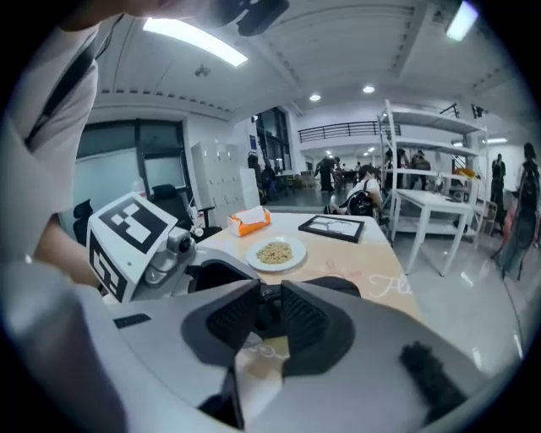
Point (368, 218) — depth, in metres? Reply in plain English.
Estimated at 0.45 m.

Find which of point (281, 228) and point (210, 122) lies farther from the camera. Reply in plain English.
Point (210, 122) sits farther back.

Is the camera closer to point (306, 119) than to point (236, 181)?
Nope.

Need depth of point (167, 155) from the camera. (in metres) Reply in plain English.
The camera is 1.89 m from point (167, 155).

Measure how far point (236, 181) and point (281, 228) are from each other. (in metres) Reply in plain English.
Roughly 2.44 m.

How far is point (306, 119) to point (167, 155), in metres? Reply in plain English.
They're about 4.41 m apart.

